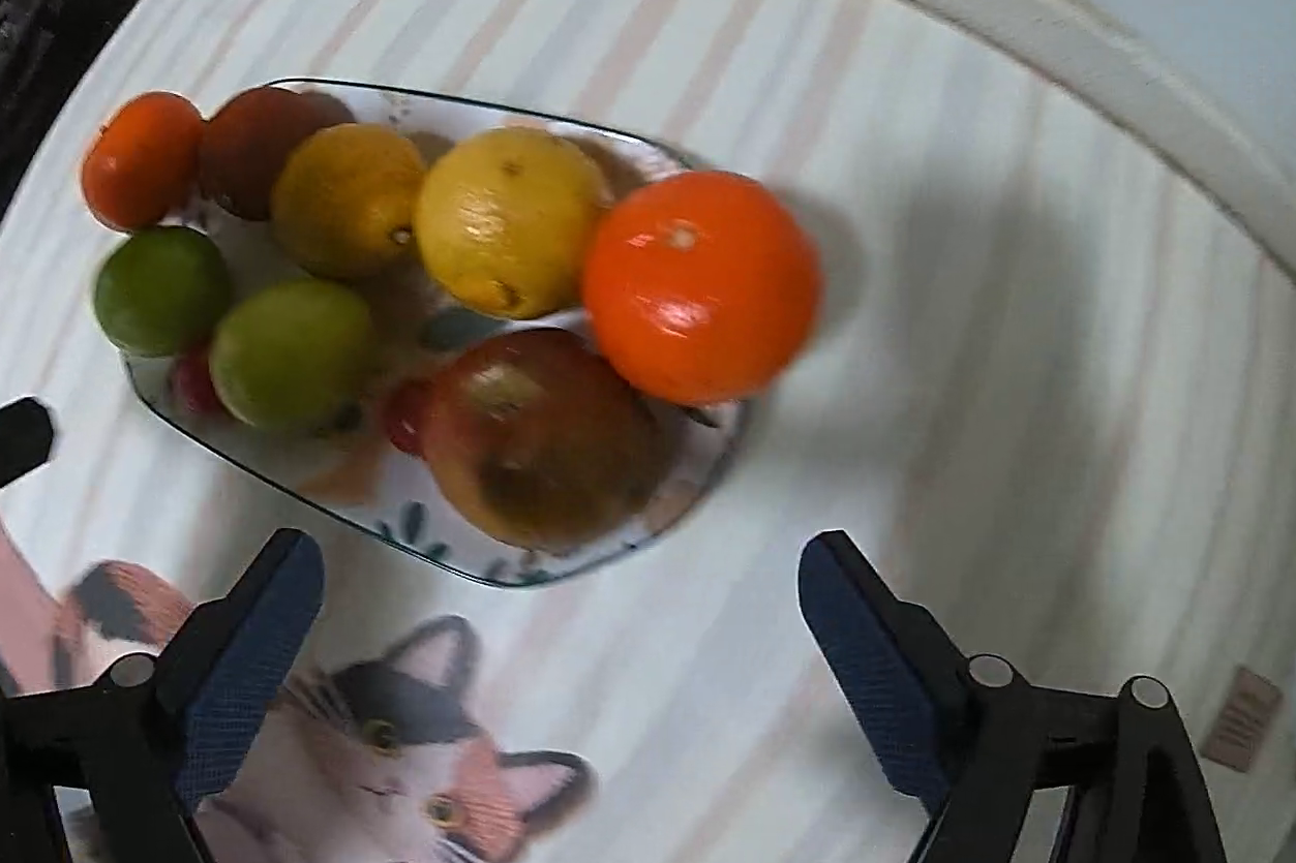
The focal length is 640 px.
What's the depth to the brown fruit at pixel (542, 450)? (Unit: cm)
16.0 centimeters

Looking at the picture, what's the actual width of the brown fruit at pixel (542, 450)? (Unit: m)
0.063 meters

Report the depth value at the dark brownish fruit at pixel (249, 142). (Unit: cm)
21.0 centimeters

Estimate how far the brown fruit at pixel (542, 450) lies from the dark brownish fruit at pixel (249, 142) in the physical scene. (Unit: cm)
16.1 centimeters

